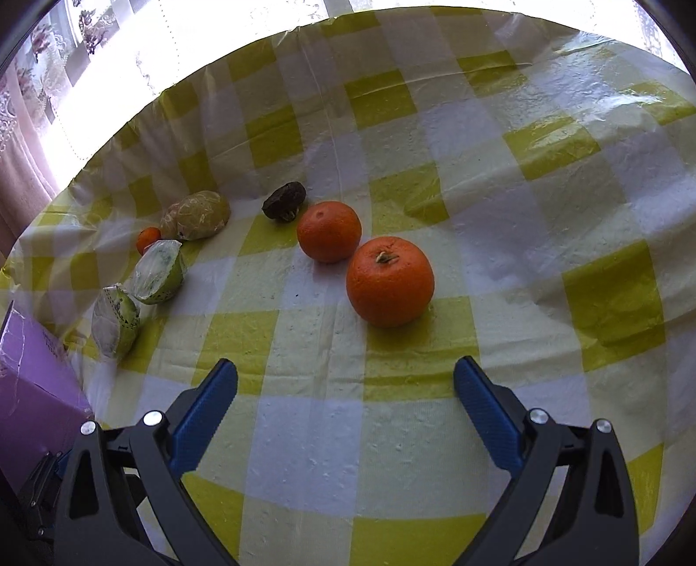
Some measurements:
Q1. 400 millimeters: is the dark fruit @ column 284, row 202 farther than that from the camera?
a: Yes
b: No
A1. b

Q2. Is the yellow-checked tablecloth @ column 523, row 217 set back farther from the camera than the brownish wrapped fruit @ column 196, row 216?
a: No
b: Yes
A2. a

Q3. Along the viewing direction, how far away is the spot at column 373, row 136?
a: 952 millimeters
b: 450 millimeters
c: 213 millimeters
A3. c

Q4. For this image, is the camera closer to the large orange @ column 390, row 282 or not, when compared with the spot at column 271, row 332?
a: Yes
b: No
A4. a

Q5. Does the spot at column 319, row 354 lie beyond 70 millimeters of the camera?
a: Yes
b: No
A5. a

